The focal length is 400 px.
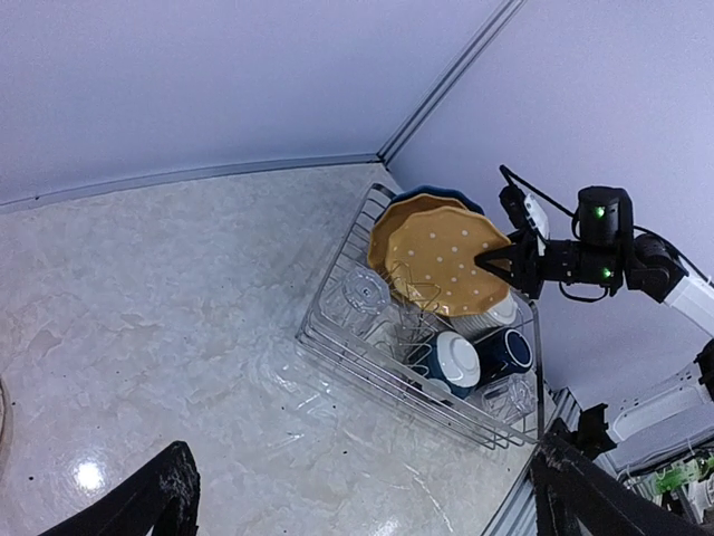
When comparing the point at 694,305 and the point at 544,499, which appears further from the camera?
the point at 694,305

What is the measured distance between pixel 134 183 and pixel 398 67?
53.0 cm

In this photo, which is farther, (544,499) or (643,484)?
(643,484)

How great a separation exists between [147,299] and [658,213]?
0.87 metres

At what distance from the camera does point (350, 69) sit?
2.092ft

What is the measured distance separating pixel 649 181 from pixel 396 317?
1.850 feet

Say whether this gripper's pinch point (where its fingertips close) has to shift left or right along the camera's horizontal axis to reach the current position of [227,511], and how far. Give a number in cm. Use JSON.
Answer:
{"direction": "left", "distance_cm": 13.8}

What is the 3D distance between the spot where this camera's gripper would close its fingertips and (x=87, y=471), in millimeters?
361

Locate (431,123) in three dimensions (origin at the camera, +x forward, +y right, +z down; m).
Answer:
(0.899, 0.176, -0.351)

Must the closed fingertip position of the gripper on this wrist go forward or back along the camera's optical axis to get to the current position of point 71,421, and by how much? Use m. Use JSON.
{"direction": "forward", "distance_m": 0.211}

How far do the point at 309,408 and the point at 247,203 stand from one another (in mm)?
336

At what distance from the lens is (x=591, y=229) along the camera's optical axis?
0.42 m

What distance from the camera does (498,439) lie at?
1.990 feet

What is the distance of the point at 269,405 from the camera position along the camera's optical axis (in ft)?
1.46

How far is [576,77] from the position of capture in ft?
2.14

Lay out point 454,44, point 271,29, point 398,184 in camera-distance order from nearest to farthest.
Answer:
point 271,29 → point 454,44 → point 398,184

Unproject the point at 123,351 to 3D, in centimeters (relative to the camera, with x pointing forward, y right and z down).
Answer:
(38.1, -26.3, 9.2)

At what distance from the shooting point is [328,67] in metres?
0.60

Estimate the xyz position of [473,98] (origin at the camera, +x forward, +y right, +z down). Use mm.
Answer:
(815, 262, -386)

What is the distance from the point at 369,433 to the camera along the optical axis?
49.4cm

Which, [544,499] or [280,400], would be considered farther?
[280,400]

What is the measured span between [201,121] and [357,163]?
441mm

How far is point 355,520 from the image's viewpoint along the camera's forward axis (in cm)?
40.8

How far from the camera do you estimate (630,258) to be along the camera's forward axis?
1.332 feet

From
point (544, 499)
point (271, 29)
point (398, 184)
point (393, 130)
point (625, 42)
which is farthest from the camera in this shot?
point (398, 184)

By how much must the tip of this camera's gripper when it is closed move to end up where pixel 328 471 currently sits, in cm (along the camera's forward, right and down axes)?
(33.8, -3.7, 19.4)

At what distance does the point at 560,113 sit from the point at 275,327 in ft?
2.25
